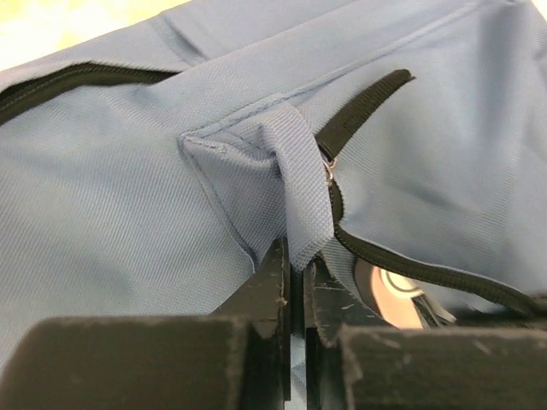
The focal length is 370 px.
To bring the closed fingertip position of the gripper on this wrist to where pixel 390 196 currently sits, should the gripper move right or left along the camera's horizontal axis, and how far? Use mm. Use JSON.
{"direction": "right", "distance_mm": 43}

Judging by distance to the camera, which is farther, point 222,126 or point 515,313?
point 222,126

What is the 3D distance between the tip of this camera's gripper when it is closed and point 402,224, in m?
0.052

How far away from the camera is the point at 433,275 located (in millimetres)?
144

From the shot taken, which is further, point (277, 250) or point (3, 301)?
point (3, 301)

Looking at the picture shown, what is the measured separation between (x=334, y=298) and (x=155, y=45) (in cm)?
16.2

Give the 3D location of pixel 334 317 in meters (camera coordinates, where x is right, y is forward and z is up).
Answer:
(0.013, 0.075, -0.023)

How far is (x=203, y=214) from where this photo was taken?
18.2 centimetres

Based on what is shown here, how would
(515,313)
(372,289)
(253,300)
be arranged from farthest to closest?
(372,289), (515,313), (253,300)

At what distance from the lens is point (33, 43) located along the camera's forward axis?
0.252m

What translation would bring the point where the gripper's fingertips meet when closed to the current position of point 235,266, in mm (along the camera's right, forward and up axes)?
(-29, 38, -12)

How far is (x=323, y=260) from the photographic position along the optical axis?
118 mm

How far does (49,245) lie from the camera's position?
172 millimetres

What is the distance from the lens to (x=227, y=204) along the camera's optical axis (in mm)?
179

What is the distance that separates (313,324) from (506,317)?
95 mm

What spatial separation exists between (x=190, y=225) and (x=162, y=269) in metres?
0.025

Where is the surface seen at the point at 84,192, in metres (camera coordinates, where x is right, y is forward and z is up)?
(-0.087, 0.177, 0.006)

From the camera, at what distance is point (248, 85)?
0.181 meters

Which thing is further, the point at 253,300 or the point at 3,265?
the point at 3,265

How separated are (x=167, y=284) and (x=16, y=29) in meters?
0.205

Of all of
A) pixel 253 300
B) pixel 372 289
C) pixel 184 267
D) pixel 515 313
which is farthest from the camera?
pixel 184 267

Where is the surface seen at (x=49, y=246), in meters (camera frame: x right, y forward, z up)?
(-0.101, 0.172, -0.019)

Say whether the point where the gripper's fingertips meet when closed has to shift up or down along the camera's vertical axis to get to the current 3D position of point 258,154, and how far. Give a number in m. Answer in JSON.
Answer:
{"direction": "up", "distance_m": 0.041}

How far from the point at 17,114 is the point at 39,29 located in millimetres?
120

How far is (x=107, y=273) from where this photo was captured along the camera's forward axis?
176 millimetres

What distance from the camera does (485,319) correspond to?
13.2cm
